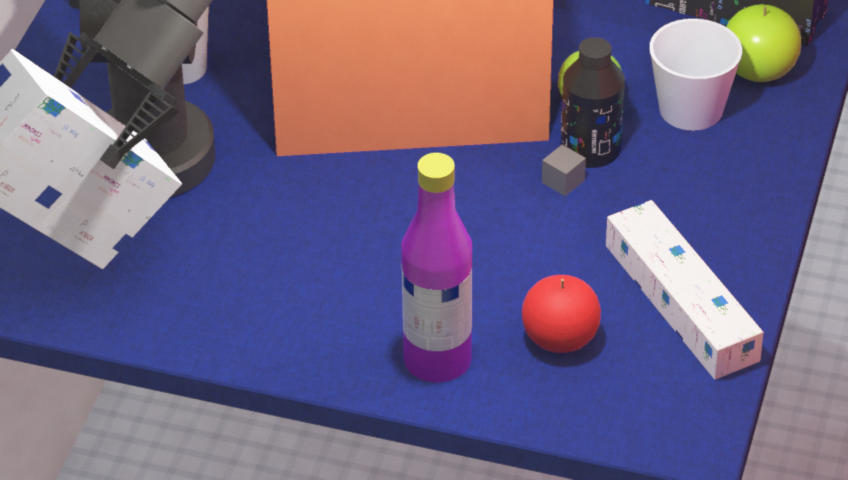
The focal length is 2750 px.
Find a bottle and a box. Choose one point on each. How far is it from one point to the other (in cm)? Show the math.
Bottle: pixel (437, 279), depth ≈ 231.9 cm
Box: pixel (684, 289), depth ≈ 243.3 cm
Gap in the image plane ≈ 21.9 cm
Depth gap = 243.3 - 231.9 = 11.4 cm
Total distance = √(gap in the image plane² + depth gap²) = √(21.9² + 11.4²) = 24.7 cm
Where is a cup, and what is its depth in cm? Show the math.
Location: (694, 71)
Opposite edges: (696, 19), (696, 129)
Size in the image = 129 - 19 = 110 px
Physical size ≈ 10.6 cm
Depth = focal length · physical size / size in the image = 2750 · 10.6 / 110 = 265.0 cm
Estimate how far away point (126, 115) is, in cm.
253.9
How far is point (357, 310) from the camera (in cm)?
247.2
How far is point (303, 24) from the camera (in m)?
2.509
